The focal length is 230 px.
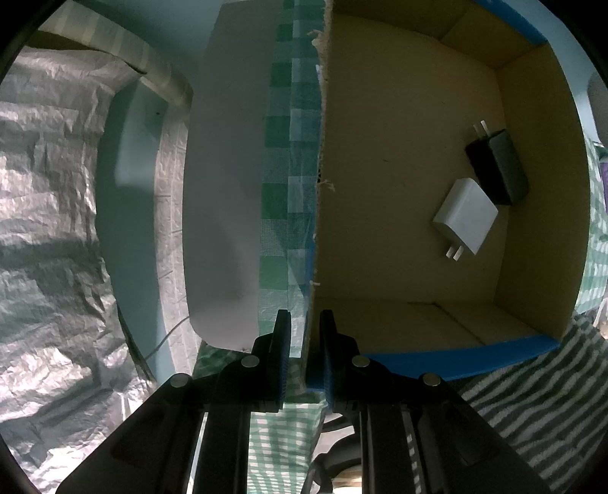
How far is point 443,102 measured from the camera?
15.5 centimetres

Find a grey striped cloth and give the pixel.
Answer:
(532, 399)

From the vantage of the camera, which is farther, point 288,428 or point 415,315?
point 288,428

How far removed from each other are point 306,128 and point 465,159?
15.1cm

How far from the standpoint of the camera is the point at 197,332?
207mm

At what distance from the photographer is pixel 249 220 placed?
7.30 inches

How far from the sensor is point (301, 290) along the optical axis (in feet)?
0.639

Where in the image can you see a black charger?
(498,167)

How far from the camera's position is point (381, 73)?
6.01 inches

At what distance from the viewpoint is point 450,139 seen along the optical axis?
0.163m

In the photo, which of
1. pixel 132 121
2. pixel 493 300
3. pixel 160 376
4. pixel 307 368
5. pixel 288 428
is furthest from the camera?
pixel 288 428

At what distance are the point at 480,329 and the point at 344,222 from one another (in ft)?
0.489

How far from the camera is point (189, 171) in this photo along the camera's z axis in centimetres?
17.7

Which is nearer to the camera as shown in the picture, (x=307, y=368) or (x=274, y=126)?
(x=307, y=368)

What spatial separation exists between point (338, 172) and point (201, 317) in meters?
0.177

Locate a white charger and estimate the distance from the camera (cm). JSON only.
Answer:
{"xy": [466, 217], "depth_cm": 13.9}

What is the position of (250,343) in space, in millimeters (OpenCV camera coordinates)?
(-46, 85, 208)

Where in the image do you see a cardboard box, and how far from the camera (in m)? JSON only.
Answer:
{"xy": [380, 198], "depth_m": 0.174}

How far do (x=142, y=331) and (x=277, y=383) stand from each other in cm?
52.7

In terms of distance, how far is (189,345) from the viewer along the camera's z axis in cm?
65.9

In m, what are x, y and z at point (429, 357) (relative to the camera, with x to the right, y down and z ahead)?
(0.080, 0.064, 0.118)
